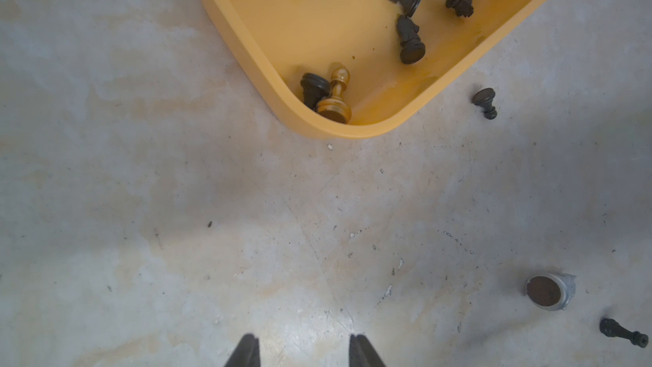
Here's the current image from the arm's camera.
Operator: Check whether the end effector's approach axis comes within 0.05 meters of the yellow rounded plastic storage box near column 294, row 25.
Robot: No
Operator: Along the approach axis only, how far from the fingertips to the yellow rounded plastic storage box? Use meters.
Robot: 0.151 meters
